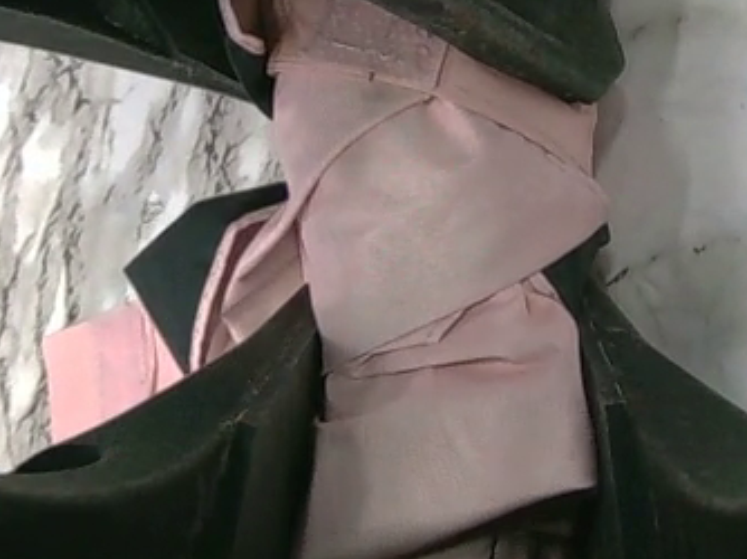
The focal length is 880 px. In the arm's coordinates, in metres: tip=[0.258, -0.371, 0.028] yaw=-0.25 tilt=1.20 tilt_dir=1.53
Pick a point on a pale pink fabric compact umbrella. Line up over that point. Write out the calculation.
Pale pink fabric compact umbrella: at (441, 186)
Spot straight below the gripper: (458, 297)
Gap right in the image ≈ 0.019 m
Gap up in the image ≈ 0.008 m
Image right, in the arm's axes = (cos(yaw), sin(yaw)) = (cos(-0.25), sin(-0.25)) = (0.969, -0.247)
Image up, in the arm's axes = (-sin(yaw), cos(yaw)) = (0.247, 0.969)
Move = gap right * image right + gap up * image up = 0.019 * (0.969, -0.247) + 0.008 * (0.247, 0.969) = (0.020, 0.003) m
Target = tip + move = (0.258, -0.371) + (0.020, 0.003) = (0.278, -0.368) m
Length of the move = sqrt(0.020^2 + 0.003^2) = 0.02022 m
Lined up before the move (within 0.02 m)? 0.02022 >= 0.02, so no
